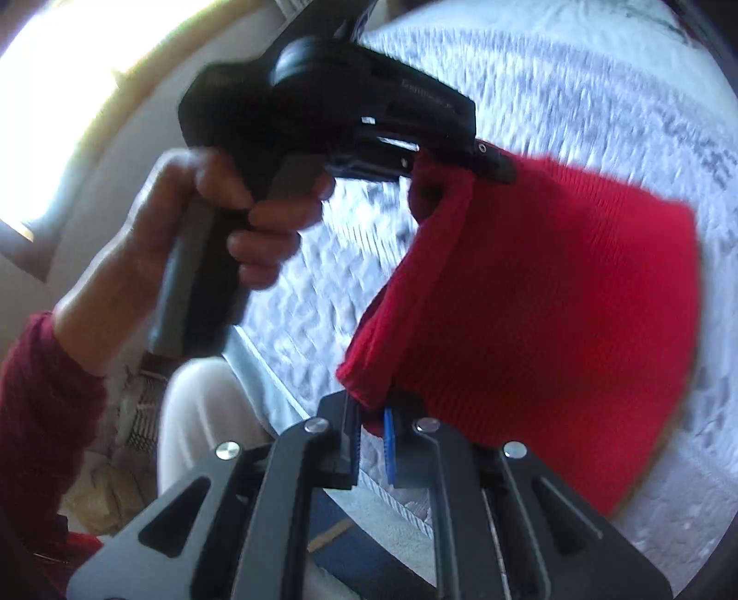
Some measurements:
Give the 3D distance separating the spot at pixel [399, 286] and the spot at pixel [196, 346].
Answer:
Approximately 9.4 centimetres.
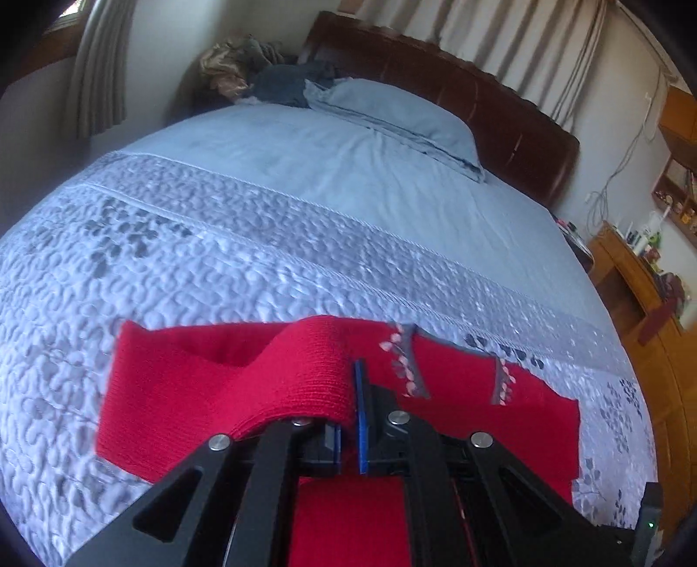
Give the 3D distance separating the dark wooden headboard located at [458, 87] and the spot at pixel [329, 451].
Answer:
Approximately 167.1 centimetres.
